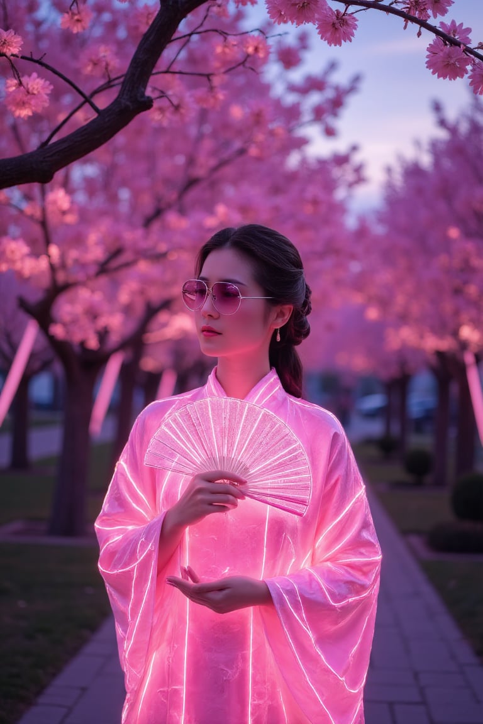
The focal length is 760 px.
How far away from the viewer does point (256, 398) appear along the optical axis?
2.28 m

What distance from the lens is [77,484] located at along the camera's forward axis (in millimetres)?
10211

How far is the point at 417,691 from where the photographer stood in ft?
16.5

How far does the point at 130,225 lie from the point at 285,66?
12.5 feet

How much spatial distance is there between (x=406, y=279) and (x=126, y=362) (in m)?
6.00

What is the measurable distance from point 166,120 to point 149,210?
6132 millimetres

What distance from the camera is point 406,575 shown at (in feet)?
28.0

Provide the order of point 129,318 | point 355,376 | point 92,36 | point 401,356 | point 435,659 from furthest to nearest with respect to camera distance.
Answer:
point 355,376, point 401,356, point 129,318, point 92,36, point 435,659

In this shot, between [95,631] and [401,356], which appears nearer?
[95,631]

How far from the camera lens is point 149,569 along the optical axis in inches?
81.9

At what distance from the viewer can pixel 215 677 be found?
6.56 feet

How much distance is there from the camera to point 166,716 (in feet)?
6.68

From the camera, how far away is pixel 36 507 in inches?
501

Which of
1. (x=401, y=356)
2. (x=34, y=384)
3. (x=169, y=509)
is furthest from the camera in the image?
(x=34, y=384)

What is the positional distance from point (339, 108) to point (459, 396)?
20.7 feet

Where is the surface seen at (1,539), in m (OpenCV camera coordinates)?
(-3.07, 2.27, 9.74)

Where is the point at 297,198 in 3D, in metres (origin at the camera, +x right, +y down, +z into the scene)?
(0.76, -2.20, 10.27)

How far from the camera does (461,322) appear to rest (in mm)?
12141

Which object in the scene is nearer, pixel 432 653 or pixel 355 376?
pixel 432 653

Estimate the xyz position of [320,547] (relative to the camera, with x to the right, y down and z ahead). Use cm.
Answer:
(22, 53, 216)

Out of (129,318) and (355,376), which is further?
(355,376)

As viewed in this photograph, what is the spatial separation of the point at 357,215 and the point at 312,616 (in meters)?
11.6

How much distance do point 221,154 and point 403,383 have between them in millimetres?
14737
